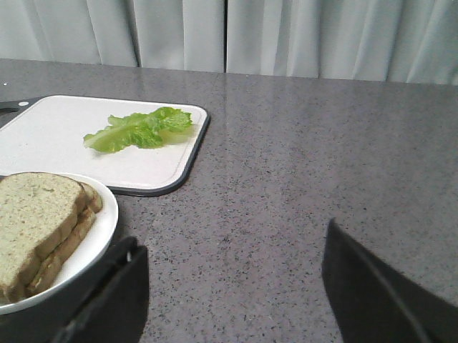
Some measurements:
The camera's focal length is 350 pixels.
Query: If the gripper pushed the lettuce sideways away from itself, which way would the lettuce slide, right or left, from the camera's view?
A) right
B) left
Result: B
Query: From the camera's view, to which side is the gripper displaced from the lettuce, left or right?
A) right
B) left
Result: A
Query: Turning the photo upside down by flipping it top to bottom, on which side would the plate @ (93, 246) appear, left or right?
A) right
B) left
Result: B
